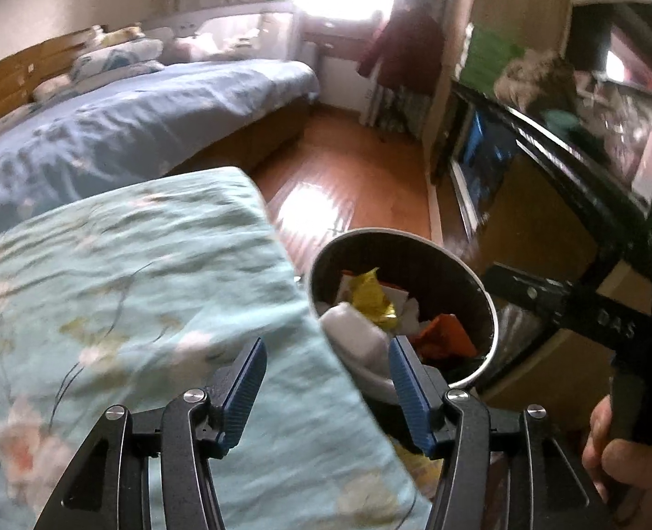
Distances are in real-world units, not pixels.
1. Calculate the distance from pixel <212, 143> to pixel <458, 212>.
0.815 m
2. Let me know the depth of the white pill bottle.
White pill bottle not visible
